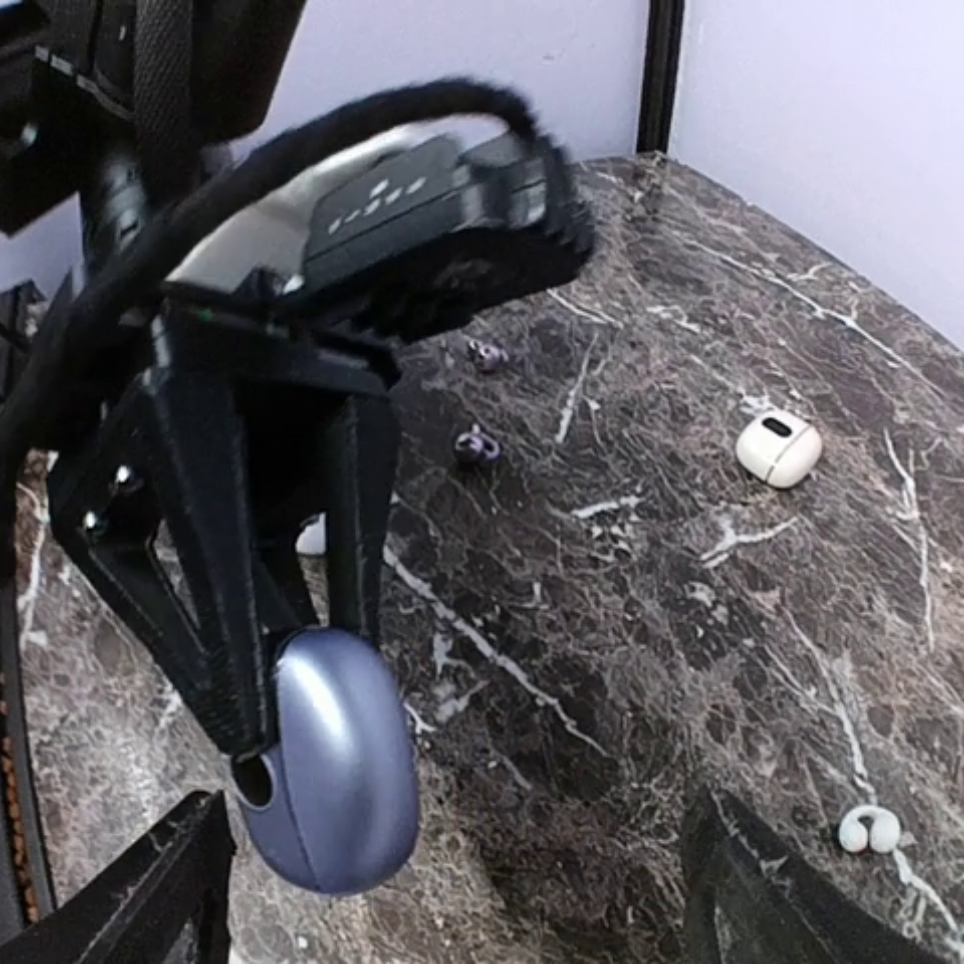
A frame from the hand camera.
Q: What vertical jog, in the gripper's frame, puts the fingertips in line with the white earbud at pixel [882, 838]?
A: 14.1 centimetres down
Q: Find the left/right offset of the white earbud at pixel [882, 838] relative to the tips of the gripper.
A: 17.7 centimetres right
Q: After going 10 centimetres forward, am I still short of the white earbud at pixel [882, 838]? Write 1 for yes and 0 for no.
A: 0
